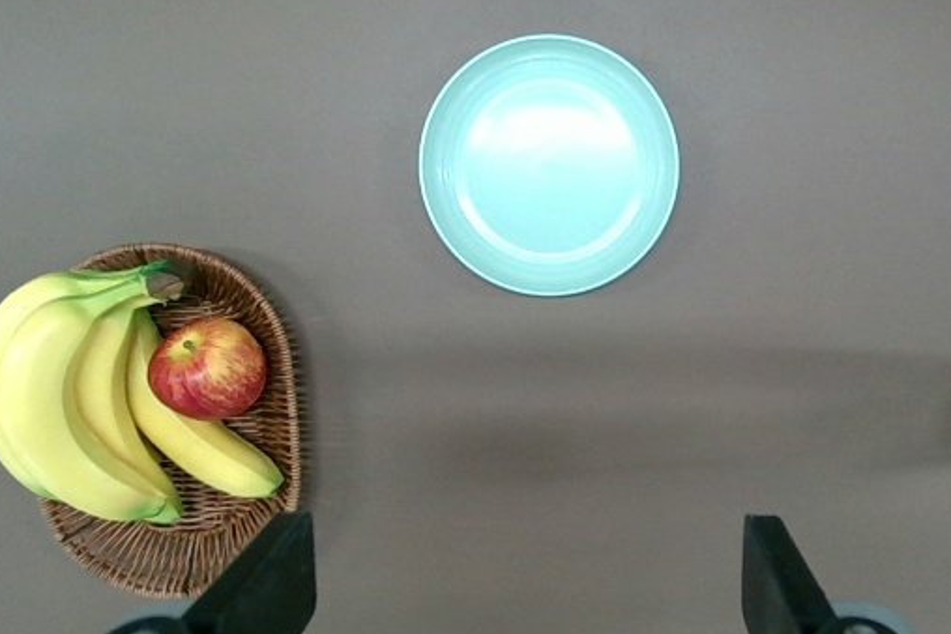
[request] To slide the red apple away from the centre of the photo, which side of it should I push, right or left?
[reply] right
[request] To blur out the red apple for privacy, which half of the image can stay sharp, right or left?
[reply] right
